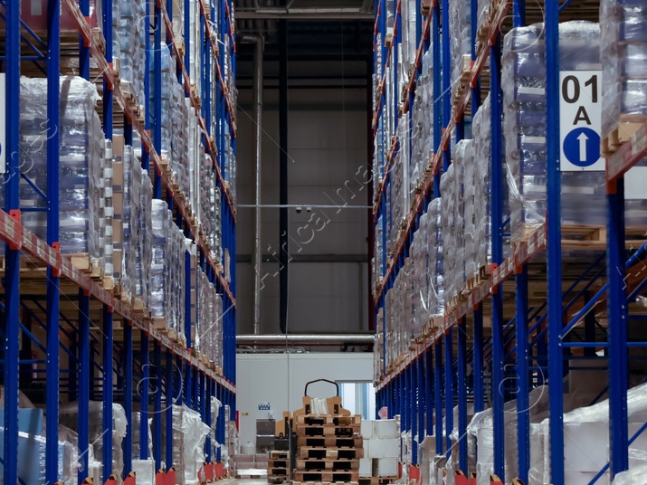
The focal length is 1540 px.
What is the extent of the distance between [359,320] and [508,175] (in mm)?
28504

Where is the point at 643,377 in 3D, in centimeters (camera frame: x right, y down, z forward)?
(316, 133, 1523)

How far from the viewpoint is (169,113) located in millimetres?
22301

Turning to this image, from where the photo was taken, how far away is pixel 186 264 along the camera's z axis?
80.0ft

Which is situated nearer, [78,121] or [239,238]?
[78,121]

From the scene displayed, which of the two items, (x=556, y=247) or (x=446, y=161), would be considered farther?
(x=446, y=161)

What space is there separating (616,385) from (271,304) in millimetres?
31220

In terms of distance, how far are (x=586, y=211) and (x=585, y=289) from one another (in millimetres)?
2870

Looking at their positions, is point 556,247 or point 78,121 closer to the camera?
point 556,247

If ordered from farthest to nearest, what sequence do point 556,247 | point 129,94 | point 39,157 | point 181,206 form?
point 181,206 > point 129,94 > point 39,157 > point 556,247

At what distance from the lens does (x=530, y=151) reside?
1205 centimetres

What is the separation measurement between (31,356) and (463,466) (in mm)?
8232

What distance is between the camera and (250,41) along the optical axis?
1612 inches

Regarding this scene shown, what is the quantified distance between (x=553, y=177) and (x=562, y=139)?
356mm

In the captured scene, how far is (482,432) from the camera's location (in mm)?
15702

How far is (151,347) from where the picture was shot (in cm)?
2292

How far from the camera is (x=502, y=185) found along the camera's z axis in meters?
13.7

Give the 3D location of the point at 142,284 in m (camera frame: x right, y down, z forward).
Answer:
(-2.19, 0.51, 18.75)

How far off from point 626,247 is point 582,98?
69.4 inches

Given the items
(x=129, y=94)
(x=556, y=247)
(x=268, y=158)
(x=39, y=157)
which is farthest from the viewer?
(x=268, y=158)

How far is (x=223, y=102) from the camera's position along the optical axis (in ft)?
110

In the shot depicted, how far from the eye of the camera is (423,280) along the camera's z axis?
20841mm

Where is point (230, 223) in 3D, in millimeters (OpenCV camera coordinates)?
(-2151, -450, 35639)
